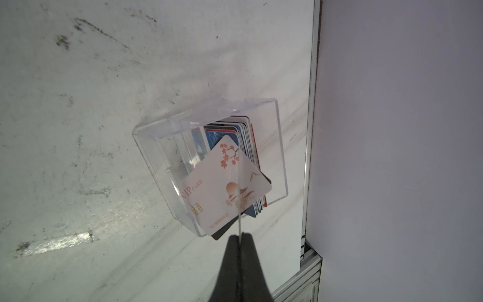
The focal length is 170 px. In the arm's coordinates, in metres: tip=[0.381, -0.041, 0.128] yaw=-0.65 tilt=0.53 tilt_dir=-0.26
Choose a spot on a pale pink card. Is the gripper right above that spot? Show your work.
Pale pink card: pixel (214, 188)
Spot straight below the gripper: (204, 190)
Offset right in the picture ≈ 0.008 m
Offset up in the picture ≈ 0.002 m
Picture right, in the arm's axes = (cos(yaw), sin(yaw)) = (cos(-0.65), sin(-0.65)) = (0.796, -0.605)
Picture up, in the arm's axes = (-sin(yaw), cos(yaw)) = (0.605, 0.796)
Move = offset right * picture right + offset up * picture up = 0.008 * (0.796, -0.605) + 0.002 * (0.605, 0.796) = (0.008, -0.003) m
Target = tip + move = (0.381, -0.041) + (0.008, -0.003) = (0.389, -0.044) m
Distance to move = sqrt(0.008^2 + (-0.003)^2) = 0.009 m
Lined up (within 0.02 m)? 0.009 < 0.02, so yes
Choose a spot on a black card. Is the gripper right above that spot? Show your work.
Black card: pixel (219, 233)
Spot straight below the gripper: (204, 190)
Offset right in the picture ≈ 0.011 m
Offset up in the picture ≈ -0.043 m
Picture right, in the arm's axes = (cos(yaw), sin(yaw)) = (cos(-0.65), sin(-0.65)) = (0.796, -0.605)
Picture up, in the arm's axes = (-sin(yaw), cos(yaw)) = (0.605, 0.796)
Move = offset right * picture right + offset up * picture up = 0.011 * (0.796, -0.605) + (-0.043) * (0.605, 0.796) = (-0.017, -0.041) m
Target = tip + move = (0.381, -0.041) + (-0.017, -0.041) = (0.364, -0.082) m
Distance to move = sqrt((-0.017)^2 + (-0.041)^2) = 0.044 m
Lined up (within 0.02 m)? 0.044 >= 0.02, so no
